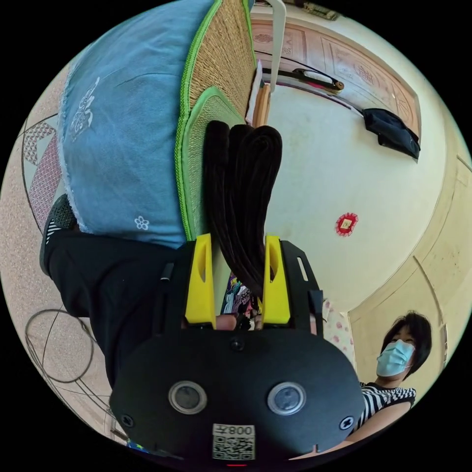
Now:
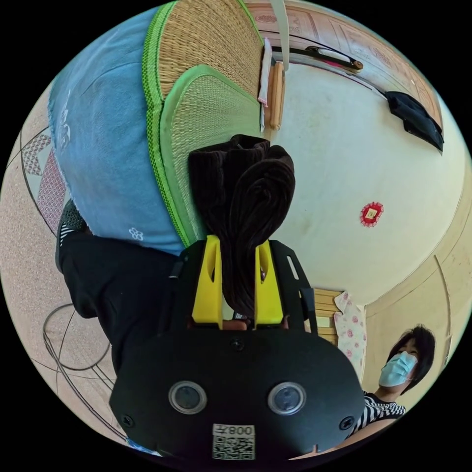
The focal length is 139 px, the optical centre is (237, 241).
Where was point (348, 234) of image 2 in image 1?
[326, 244]
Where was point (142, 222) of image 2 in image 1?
[152, 210]
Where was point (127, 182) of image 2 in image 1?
[147, 171]
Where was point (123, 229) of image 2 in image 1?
[129, 218]
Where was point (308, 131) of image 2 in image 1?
[288, 149]
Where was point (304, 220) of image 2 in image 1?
[283, 232]
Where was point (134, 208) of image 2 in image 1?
[147, 196]
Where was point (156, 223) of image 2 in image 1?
[165, 213]
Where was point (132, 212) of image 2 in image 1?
[144, 200]
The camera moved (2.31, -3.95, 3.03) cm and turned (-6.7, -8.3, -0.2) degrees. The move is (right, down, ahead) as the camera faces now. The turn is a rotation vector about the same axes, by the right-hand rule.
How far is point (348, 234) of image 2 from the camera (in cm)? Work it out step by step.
Same point in image 1: (326, 244)
Lens distortion: too large to triangulate
Estimated depth ~ 114.1 cm
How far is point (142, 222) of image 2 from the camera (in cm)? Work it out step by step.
Same point in image 1: (152, 210)
Lens distortion: too large to triangulate
Estimated depth ~ 14.6 cm
